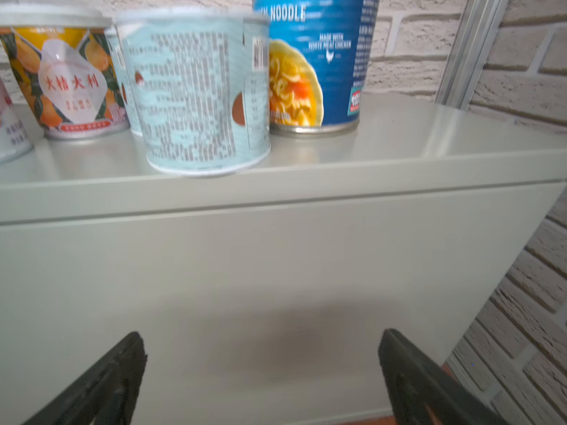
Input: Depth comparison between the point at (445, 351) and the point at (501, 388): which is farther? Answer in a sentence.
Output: That's the point at (501, 388).
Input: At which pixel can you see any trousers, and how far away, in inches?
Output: I can't spot any trousers.
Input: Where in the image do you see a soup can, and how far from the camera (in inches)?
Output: (314, 62), 5.3 inches
